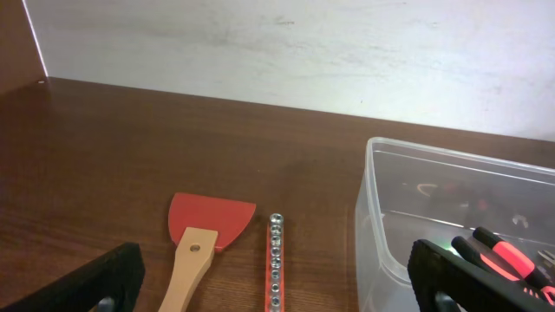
The wooden handle near 197,243: still ahead of the fingertips after they advance 4 in in the direction they face? Return a boolean.
true
sideways move needed to align with the wooden handle near 197,243? (in inches)
left: 3.1 in
